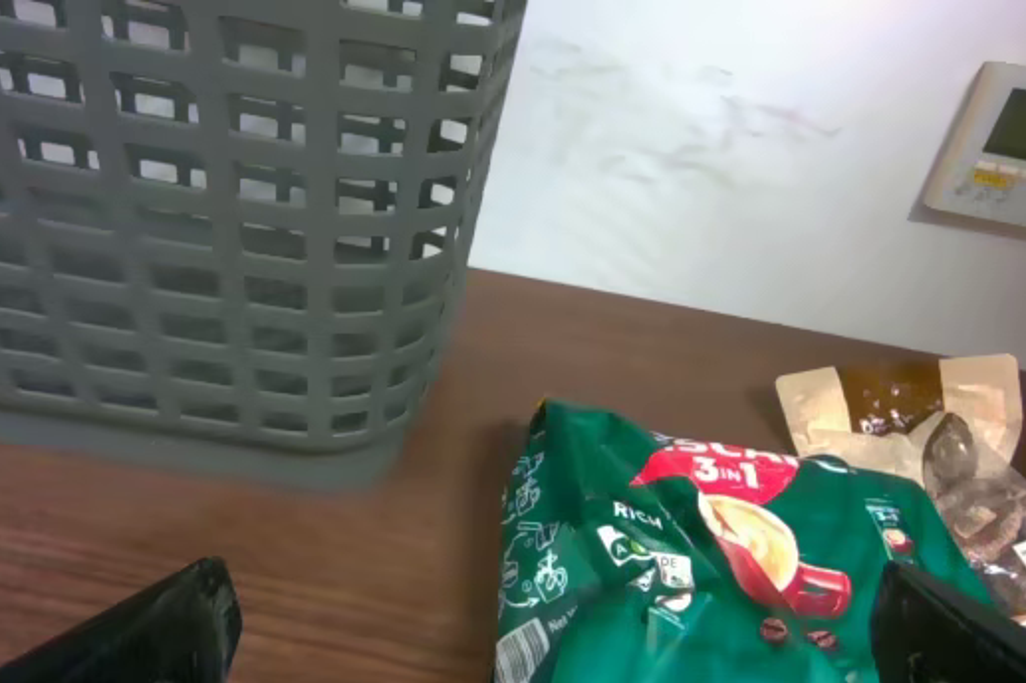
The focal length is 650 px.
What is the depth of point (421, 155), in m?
0.23
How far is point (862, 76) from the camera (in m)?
0.52
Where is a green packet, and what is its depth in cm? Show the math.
Location: (695, 552)
Edges: (503, 556), (984, 590)
Apparent span = √((984 − 503)² + (590 − 556)²) = 482 px
True span ≈ 19.7 cm
Distance from the camera = focal length × true span / apparent span = 650 × 19.7 / 482 = 26.6 cm
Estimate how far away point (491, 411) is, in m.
0.42
